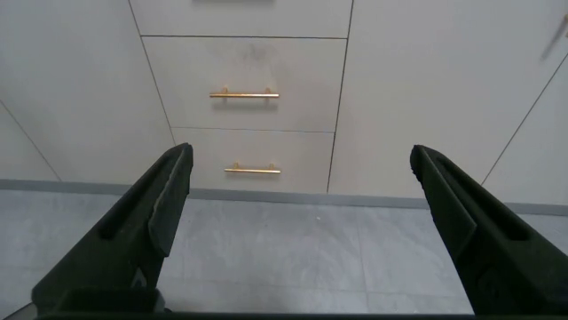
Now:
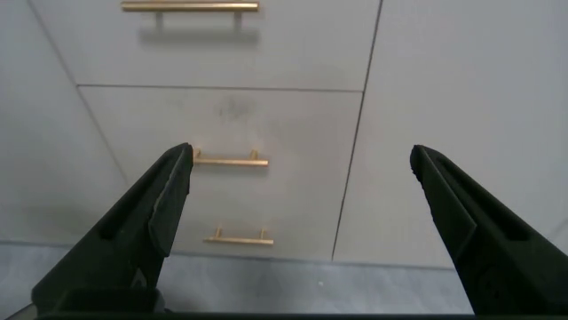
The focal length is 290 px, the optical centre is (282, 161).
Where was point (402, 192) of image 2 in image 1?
[377, 124]
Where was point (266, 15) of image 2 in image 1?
out of view
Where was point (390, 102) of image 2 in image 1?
[363, 46]
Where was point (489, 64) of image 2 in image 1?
[428, 17]
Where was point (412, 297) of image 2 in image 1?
[391, 224]
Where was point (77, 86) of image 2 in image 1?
[141, 36]
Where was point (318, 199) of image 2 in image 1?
[314, 132]
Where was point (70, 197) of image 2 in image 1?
[119, 137]
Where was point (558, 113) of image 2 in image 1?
[480, 54]
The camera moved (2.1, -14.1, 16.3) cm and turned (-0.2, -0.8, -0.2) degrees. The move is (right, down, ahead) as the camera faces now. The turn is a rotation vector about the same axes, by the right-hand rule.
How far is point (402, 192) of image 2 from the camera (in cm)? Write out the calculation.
Match in image 1: (377, 124)
Lens distortion: small
Corrected for the turn = (377, 124) rotated by (0.2, 0.8, 0.2) degrees = (382, 123)
Disparity in y = 123 - 192 = -69 px
Pixels from centre = 123 - 161 = -38 px
Depth = (focal length * move down - pixels from centre * move ahead) / disparity = (290 * (-14.1) - (-38) * 16.3) / (-69) = (-4089 - (-619.4)) / (-69) = -3469.6 / (-69) = 50.3 cm
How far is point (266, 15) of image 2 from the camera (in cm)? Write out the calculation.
Match in image 1: out of view, so can't triangulate
Estimated depth ~ 31.1 cm
